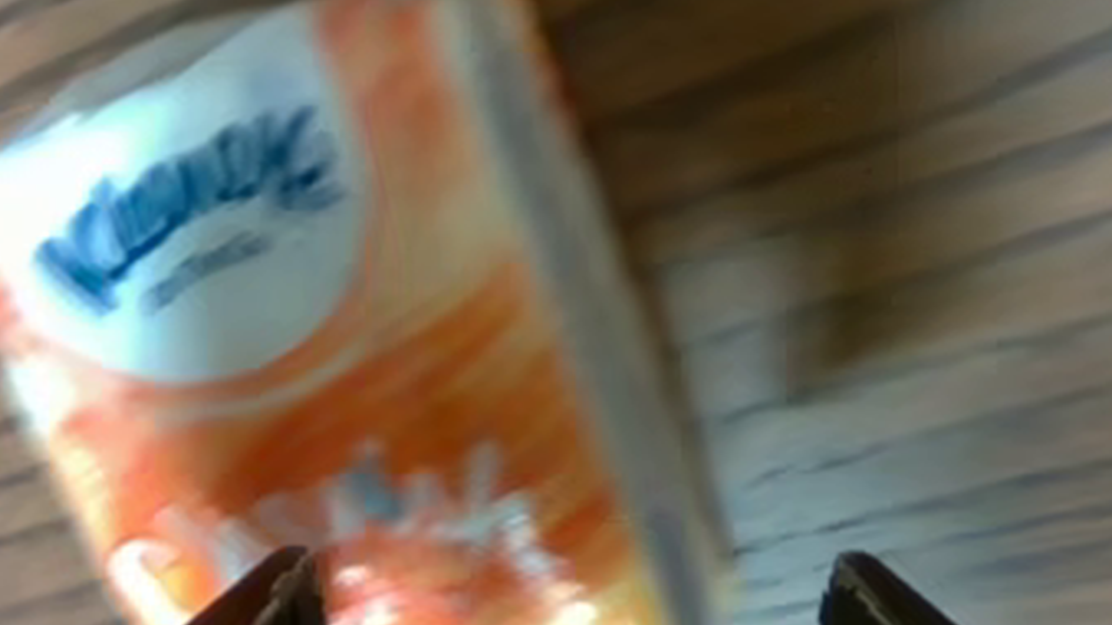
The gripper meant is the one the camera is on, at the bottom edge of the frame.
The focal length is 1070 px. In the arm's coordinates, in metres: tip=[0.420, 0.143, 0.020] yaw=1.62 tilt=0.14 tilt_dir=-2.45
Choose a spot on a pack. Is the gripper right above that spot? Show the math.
Pack: pixel (347, 373)
Going straight down, the gripper lands at: (564, 611)
Gap right in the picture ≈ -0.018 m
Gap up in the picture ≈ 0.023 m
Picture right, in the arm's axes = (cos(yaw), sin(yaw)) = (cos(1.62), sin(1.62)) = (-0.049, 0.999)
Picture up, in the arm's axes = (-sin(yaw), cos(yaw)) = (-0.999, -0.049)
Move = gap right × picture right + gap up × picture up = -0.018 × (-0.049, 0.999) + 0.023 × (-0.999, -0.049) = (-0.022, -0.019) m
New position = tip + move = (0.420, 0.143) + (-0.022, -0.019) = (0.398, 0.124) m
Distance to move = √((-0.022)² + (-0.019)²) = 0.029 m
Lined up (within 0.02 m)? 0.029 ≥ 0.02, so no
